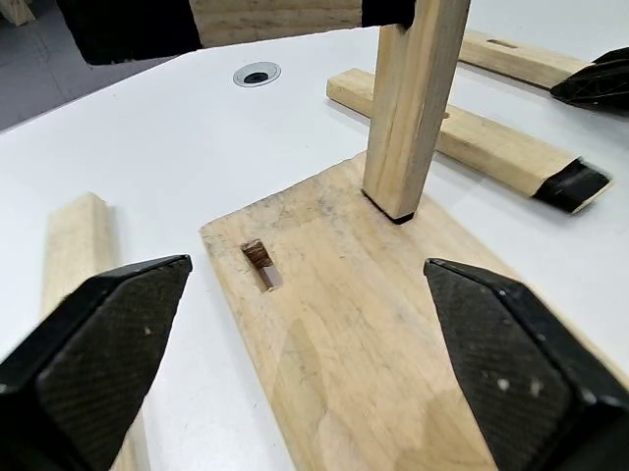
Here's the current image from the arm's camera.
**Question:** Which has more distance from the camera: point (397, 318) or point (374, 189)?
**Answer:** point (374, 189)

**Question:** Point (604, 181) and point (189, 433): which of them is farther from the lens?
**Answer:** point (604, 181)

**Question:** Point (414, 323) is less than 10 centimeters from camera, true?
**Answer:** No

**Question:** How far is point (31, 311) from me, looking through this camera in centimetres? Just the number.
**Answer:** 20.1

